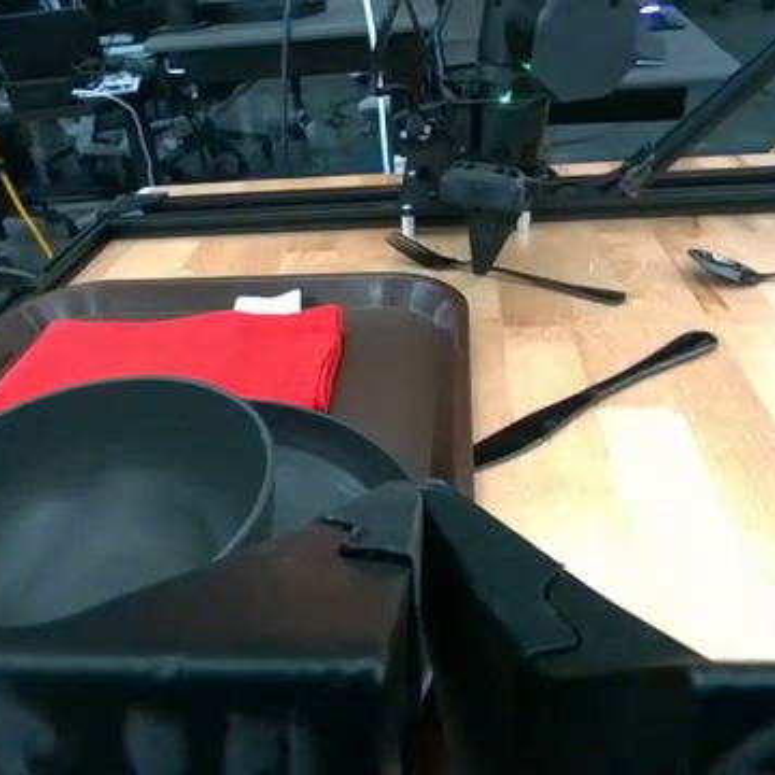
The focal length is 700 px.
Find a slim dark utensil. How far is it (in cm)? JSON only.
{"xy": [528, 431], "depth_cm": 39.3}
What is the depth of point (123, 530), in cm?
30.8
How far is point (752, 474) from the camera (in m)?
0.351
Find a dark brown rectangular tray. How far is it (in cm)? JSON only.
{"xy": [403, 397], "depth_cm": 43.3}
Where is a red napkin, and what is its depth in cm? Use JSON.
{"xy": [265, 356], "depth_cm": 46.3}
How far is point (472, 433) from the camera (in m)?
0.401
